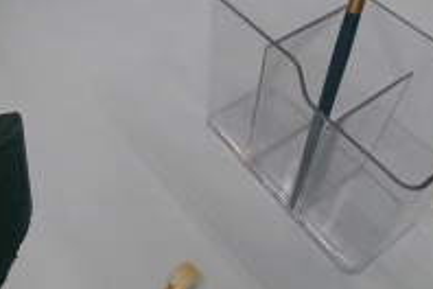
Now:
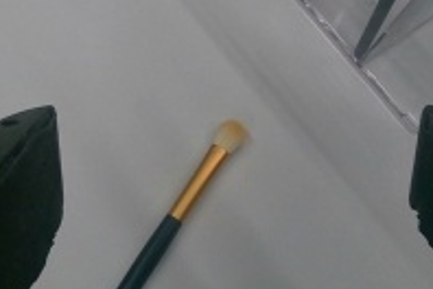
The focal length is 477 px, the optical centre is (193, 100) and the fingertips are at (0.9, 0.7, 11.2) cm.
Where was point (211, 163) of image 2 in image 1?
out of view
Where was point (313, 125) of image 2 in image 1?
[258, 268]
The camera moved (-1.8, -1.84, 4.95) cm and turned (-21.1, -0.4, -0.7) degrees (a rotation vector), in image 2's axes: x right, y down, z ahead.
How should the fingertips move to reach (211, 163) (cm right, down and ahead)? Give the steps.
Same point in image 1: out of view, so can't triangulate
Estimated depth ≈ 19.5 cm
Right of the camera = (x − centre x) × depth ÷ focal length = (211 − 193) × 19.5 ÷ 477 = 0.7 cm
Down from the camera = (y − centre y) × depth ÷ focal length = (163 − 100) × 19.5 ÷ 477 = 2.6 cm
Offset = (right, down, depth) − fingertips = (0.7, 2.6, 19.5) − (0.9, 0.7, 11.2) = (-0.2, 1.9, 8.3) cm
Between the fingers? no
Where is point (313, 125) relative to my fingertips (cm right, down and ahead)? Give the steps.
Same point in image 1: (258, 268)
Lens distortion: small
Without the rotation = (258, 268) rotated by (21.1, 0.4, 0.7) degrees = (257, 87)
Disparity in x = 257 − 313 = -56 px
Pixels from centre = 257 − 193 = 64 px
Depth = (focal length × move right − pixels from centre × move ahead) ÷ disparity = (477 × (-1.8) − 64 × 4.95) ÷ (-56) = (-858.6 − 316.8) ÷ (-56) = -1175.4 ÷ (-56) = 21.0 cm
Right of the camera = (x − centre x) × depth ÷ focal length = (313 − 193) × 21.0 ÷ 477 = 5.3 cm
Down from the camera = (y − centre y) × depth ÷ focal length = (125 − 100) × 21.0 ÷ 477 = 1.1 cm
Offset = (right, down, depth) − fingertips = (5.3, 1.1, 21.0) − (0.9, 0.7, 11.2) = (4.4, 0.4, 9.8) cm
Between the fingers? no
